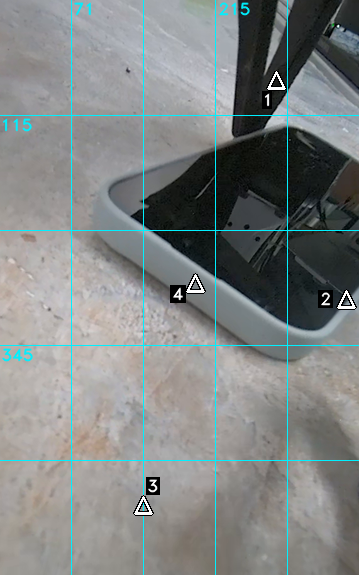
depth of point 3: 7.1 cm
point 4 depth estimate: 12.2 cm
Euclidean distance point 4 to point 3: 6.5 cm
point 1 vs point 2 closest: Point 2
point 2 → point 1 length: 11.4 cm
